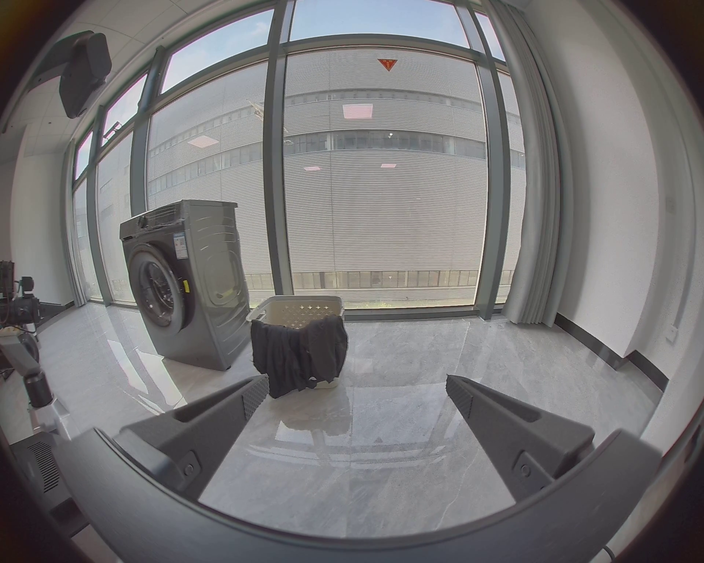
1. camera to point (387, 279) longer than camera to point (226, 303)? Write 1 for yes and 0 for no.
1
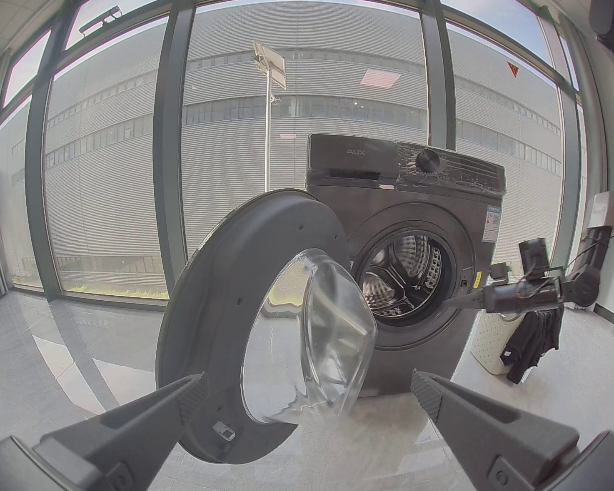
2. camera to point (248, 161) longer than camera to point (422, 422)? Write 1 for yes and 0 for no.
1
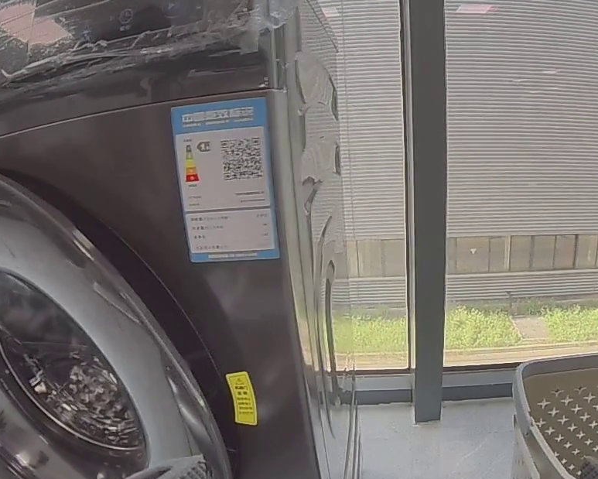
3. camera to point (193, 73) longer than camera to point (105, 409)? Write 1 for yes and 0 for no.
0
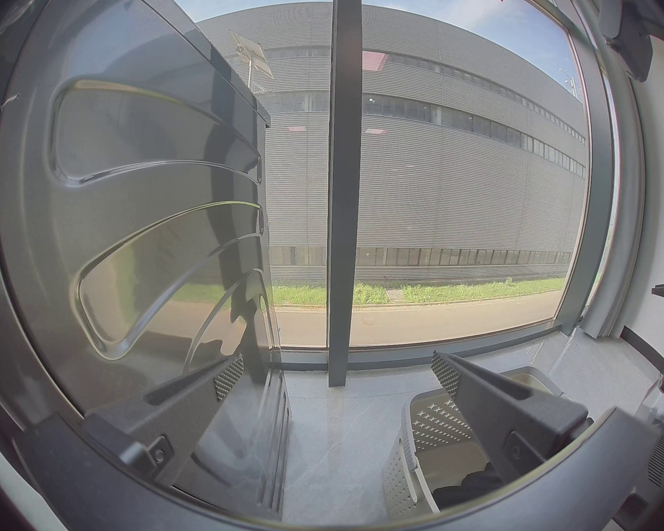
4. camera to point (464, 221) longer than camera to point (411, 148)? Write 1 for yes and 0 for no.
1
